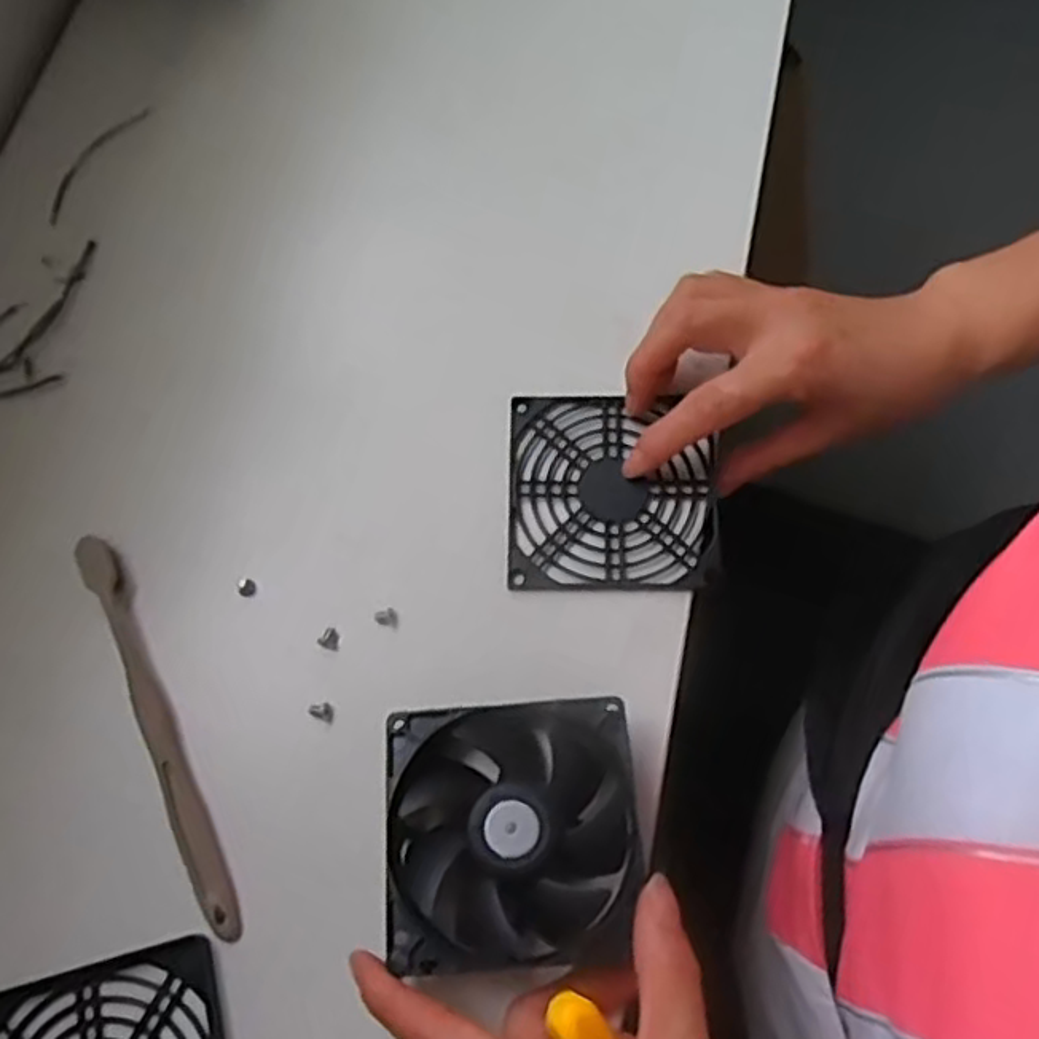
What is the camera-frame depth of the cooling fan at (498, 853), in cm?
34.1
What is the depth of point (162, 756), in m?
0.367
